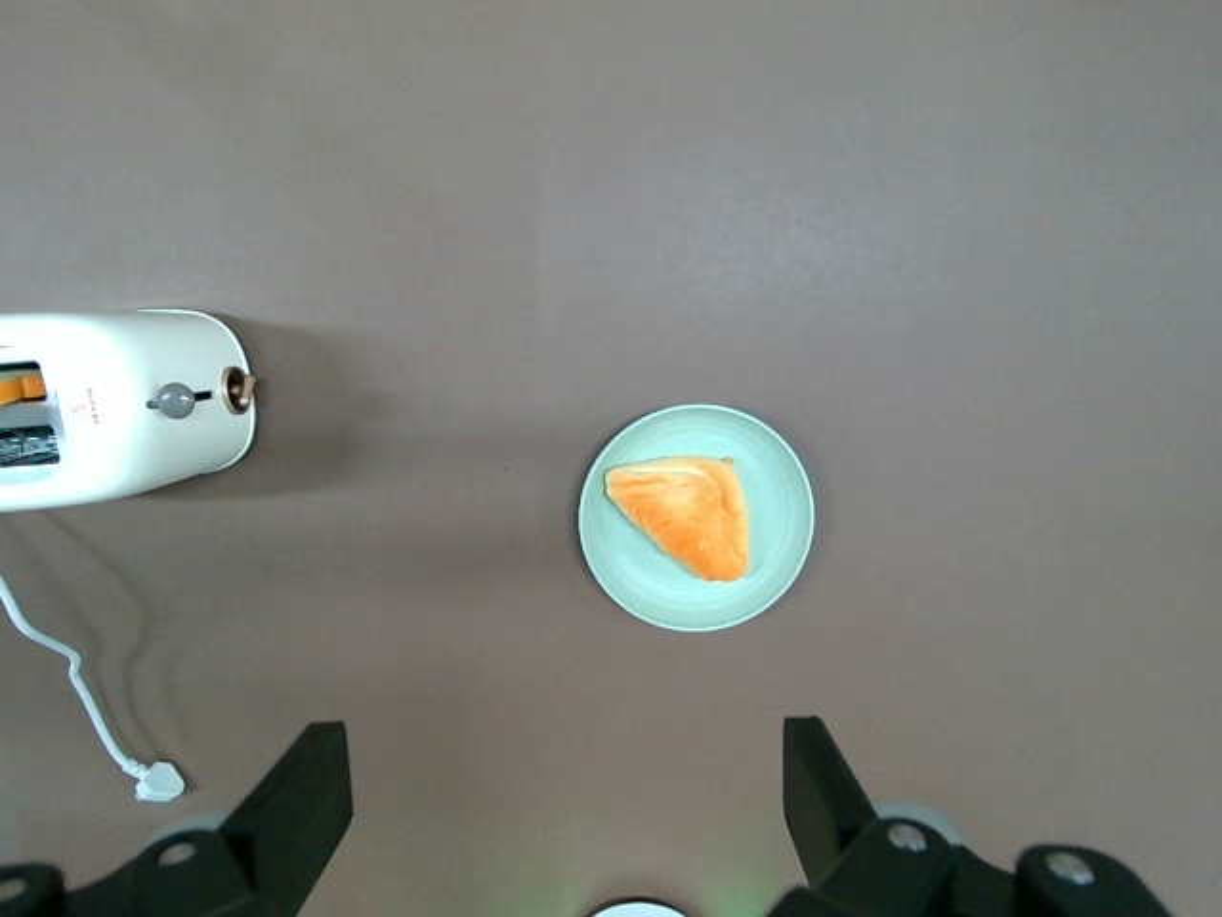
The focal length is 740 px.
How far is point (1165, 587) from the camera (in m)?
0.657
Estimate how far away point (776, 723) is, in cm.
68.3
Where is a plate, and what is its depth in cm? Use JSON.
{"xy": [659, 583], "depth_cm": 64.9}
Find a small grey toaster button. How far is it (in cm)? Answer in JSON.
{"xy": [174, 400], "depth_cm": 48.8}
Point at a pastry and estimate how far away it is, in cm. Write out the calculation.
Position in the image: (688, 516)
Edge pixels: (629, 518), (749, 518)
Size in pixels = 749 - 629 = 120 px
True size ≈ 10.2 cm
Depth = focal length · true size / size in pixels = 740 · 10.2 / 120 = 62.9 cm
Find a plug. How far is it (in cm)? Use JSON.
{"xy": [157, 780], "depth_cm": 68.2}
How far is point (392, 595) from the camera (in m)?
0.664
